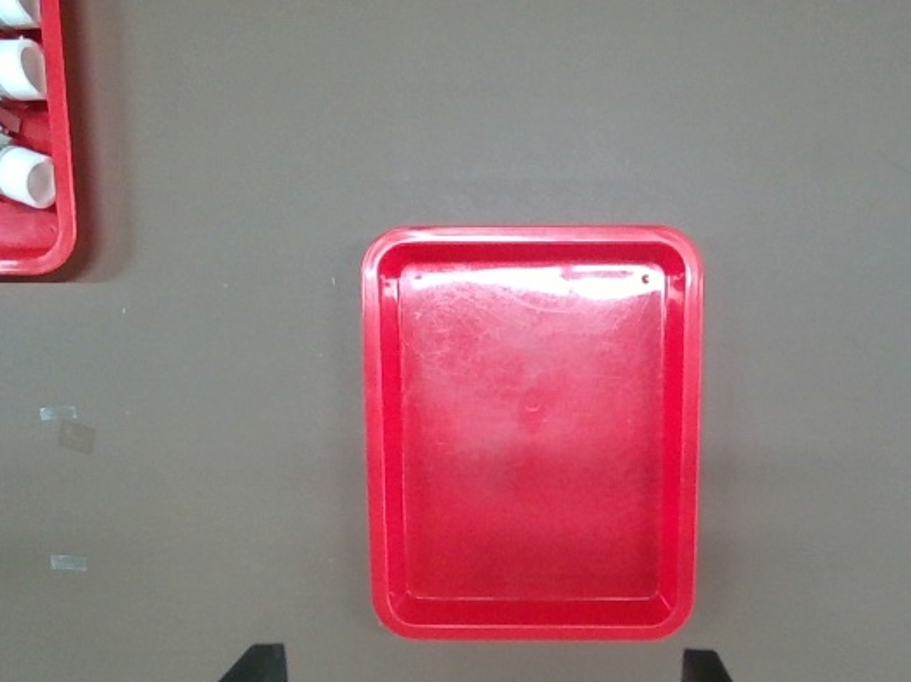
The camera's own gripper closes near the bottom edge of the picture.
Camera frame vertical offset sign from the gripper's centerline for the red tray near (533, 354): Up.
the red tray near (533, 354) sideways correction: Right 0.5 in.
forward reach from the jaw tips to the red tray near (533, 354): 15.8 in.
